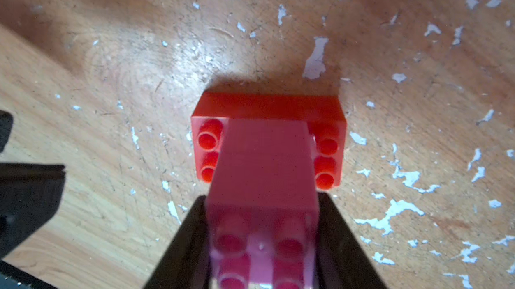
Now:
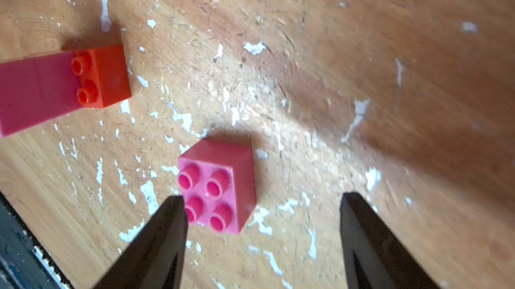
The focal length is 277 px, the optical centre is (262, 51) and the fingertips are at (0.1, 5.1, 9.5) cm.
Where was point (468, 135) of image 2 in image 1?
out of view
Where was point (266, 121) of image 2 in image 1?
[514, 177]
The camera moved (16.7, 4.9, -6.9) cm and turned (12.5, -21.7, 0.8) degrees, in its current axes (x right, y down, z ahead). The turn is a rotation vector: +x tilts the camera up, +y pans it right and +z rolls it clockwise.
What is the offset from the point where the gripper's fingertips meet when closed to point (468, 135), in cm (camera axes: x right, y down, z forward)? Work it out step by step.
In image 1: out of view, so can't triangulate
Depth by eye ~ 10.1 cm
Right of the camera ~ 7.5 cm
Down from the camera ~ 2.9 cm
Offset = (right, down, depth) - fingertips = (7.5, 2.9, 10.1) - (0.1, 5.1, 9.5) = (7.4, -2.2, 0.6) cm
Between the fingers? no
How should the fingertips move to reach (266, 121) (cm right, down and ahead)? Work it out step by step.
In image 1: (514, 177)
Lens distortion: small
Without the rotation = (514, 177) rotated by (-12.5, 21.7, -0.8) degrees = (961, 402)
Disparity in x = 961 - 266 = 695 px
Pixels from centre = 961 - 262 = 699 px
Depth = (focal length * move right - pixels from centre * move ahead) / disparity = (277 * 16.7 - 699 * (-6.9)) / 695 = (4625.9 - (-4823.1)) / 695 = 9449 / 695 = 13.6 cm
Right of the camera ~ 0.2 cm
Down from the camera ~ 3.2 cm
Offset = (right, down, depth) - fingertips = (0.2, 3.2, 13.6) - (0.1, 5.1, 9.5) = (0.1, -1.9, 4.1) cm
Between the fingers? no
